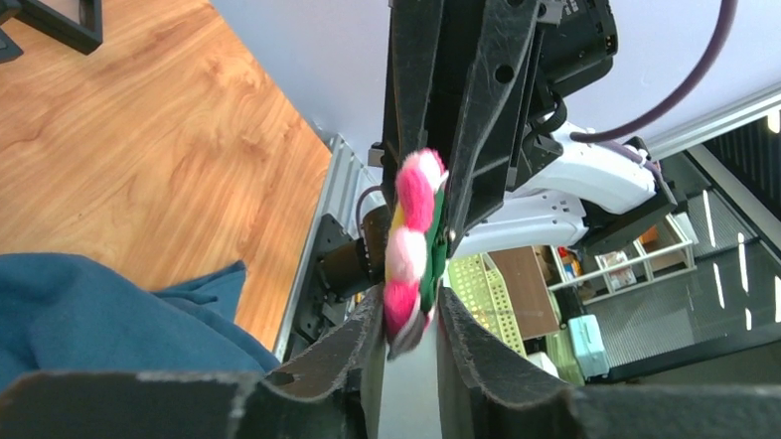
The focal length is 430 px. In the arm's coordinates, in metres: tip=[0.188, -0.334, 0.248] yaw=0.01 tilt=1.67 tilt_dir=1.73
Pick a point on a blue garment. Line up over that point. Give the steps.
Blue garment: pixel (73, 318)
Going straight down, the gripper lands at: (412, 292)
Gap right in the picture ≈ -0.051 m
Gap up in the picture ≈ 0.015 m, after correcting for the viewing angle (in raw pixels, the point is below the landing spot)
Picture right, in the arm's axes = (cos(yaw), sin(yaw)) = (cos(0.01), sin(0.01)) = (1.000, 0.010)
Picture up, in the arm's axes = (-sin(yaw), cos(yaw)) = (-0.010, 1.000)
Move = gap right · picture right + gap up · picture up = -0.051 · (1.000, 0.010) + 0.015 · (-0.010, 1.000) = (-0.051, 0.014) m
Target = tip + move = (0.188, -0.334) + (-0.051, 0.014) = (0.137, -0.320) m
Length of the move = √((-0.051)² + 0.014²) = 0.053 m
Already lined up (within 0.02 m)? 0.053 ≥ 0.02, so no
